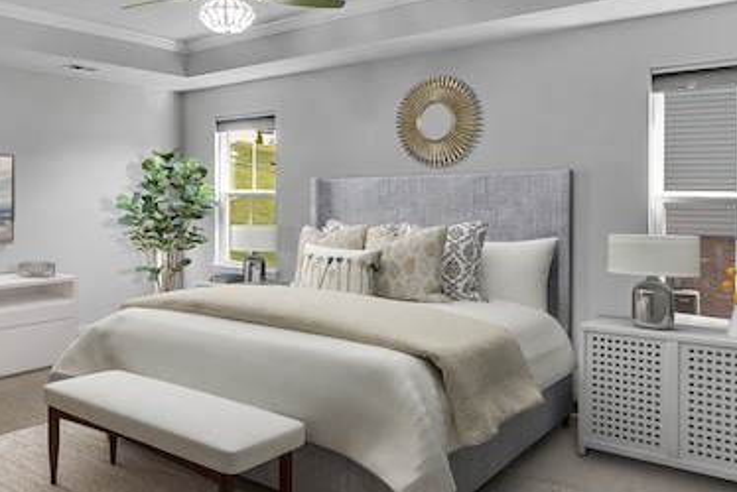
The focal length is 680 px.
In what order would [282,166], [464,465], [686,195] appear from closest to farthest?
[464,465], [686,195], [282,166]

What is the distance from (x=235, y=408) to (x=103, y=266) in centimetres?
370

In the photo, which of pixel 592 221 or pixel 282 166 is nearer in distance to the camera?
pixel 592 221

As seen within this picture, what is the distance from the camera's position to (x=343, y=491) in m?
2.68

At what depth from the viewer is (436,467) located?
7.98 feet

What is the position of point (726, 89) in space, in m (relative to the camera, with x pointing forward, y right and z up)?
(3.75, 1.94, 0.86)

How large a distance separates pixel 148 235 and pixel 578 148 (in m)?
3.65

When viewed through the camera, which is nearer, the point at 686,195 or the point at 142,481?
the point at 142,481

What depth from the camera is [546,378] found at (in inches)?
140

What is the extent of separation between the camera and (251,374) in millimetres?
2909

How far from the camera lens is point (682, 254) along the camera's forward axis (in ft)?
11.0

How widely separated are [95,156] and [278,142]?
1621 mm

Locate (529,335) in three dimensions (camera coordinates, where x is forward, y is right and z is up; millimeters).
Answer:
(3496, 795, -440)

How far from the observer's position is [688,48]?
12.3 ft

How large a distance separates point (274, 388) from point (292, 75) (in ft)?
11.1

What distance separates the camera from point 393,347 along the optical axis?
2.72 metres

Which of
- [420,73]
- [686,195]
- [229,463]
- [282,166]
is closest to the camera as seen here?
[229,463]

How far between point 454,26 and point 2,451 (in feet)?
11.2

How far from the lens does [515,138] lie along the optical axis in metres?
4.40

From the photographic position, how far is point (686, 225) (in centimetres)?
395

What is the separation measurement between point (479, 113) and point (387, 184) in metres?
0.85

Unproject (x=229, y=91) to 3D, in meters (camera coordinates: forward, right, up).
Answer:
(6.02, -1.27, 1.41)

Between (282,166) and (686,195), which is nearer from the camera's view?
(686,195)
